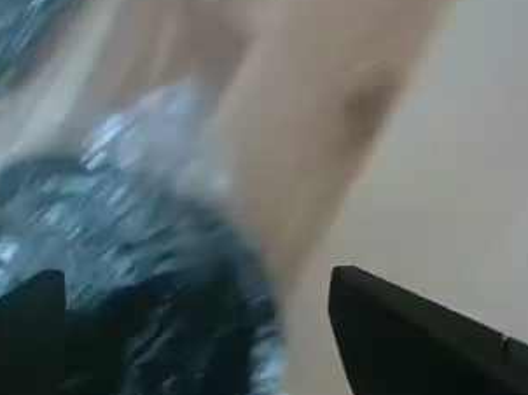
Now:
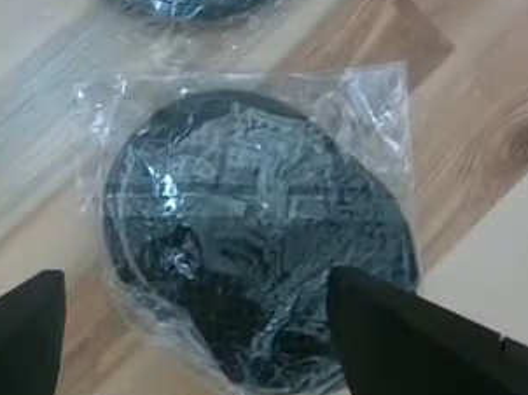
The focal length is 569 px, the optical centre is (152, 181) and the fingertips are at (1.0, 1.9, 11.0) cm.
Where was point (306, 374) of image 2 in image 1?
out of view
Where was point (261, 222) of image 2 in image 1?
[90, 295]
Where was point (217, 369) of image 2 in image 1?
out of view
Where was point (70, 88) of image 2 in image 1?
out of view
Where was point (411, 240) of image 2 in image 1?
[260, 263]
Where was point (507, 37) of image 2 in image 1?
[310, 3]
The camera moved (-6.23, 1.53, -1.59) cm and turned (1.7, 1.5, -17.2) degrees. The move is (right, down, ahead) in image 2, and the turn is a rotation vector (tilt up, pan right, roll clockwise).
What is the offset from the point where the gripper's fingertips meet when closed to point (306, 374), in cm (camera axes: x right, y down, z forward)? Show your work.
In image 1: out of view, so can't triangulate
Estimated depth ≈ 16.9 cm
Right of the camera = (x - centre x) * depth / focal length = (306 - 152) * 16.9 / 569 = 4.6 cm
Down from the camera = (y - centre y) * depth / focal length = (374 - 181) * 16.9 / 569 = 5.7 cm
From the fingertips = (right, down, depth) - fingertips = (4.6, 5.7, 16.9) - (1.0, 1.9, 11.0) = (3.6, 3.8, 5.9) cm
Is that point where the fingertips would close? no
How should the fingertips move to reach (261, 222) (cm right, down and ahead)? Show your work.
In image 1: (90, 295)
Lens distortion: small
With the camera's turn undone = (90, 295) rotated by (-1.7, -1.5, 17.2) degrees = (41, 287)
Disparity in x = 41 - 261 = -220 px
Pixels from centre = 41 - 152 = -111 px
Depth = (focal length * move right - pixels from centre * move ahead) / disparity = (569 * (-6.23) - (-111) * (-1.59)) / (-220) = (-3544.87 - 176.49) / (-220) = -3721.36 / (-220) = 16.9 cm
Right of the camera = (x - centre x) * depth / focal length = (261 - 152) * 16.9 / 569 = 3.2 cm
Down from the camera = (y - centre y) * depth / focal length = (222 - 181) * 16.9 / 569 = 1.2 cm
From the fingertips = (right, down, depth) - fingertips = (3.2, 1.2, 16.9) - (1.0, 1.9, 11.0) = (2.2, -0.7, 5.9) cm
Is that point where the fingertips would close? no
